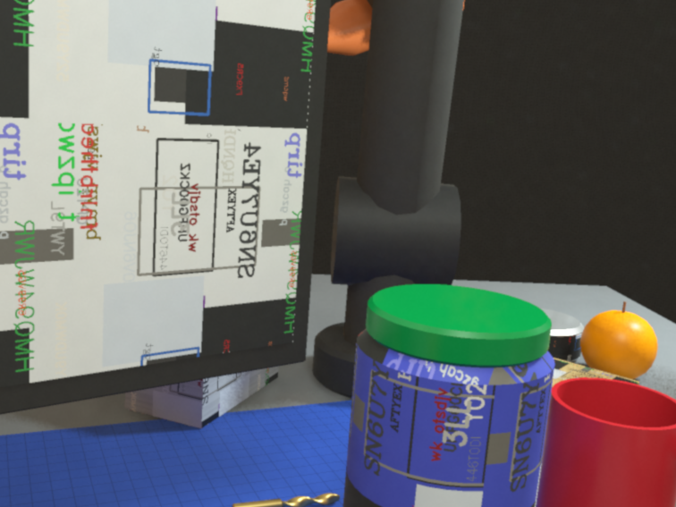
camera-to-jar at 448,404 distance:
12.6 inches
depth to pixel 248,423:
22.3 inches
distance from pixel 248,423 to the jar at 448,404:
10.8 inches
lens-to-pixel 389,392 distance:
13.0 inches
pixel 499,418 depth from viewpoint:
12.7 inches
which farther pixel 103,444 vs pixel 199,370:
pixel 103,444
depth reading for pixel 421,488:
13.0 inches
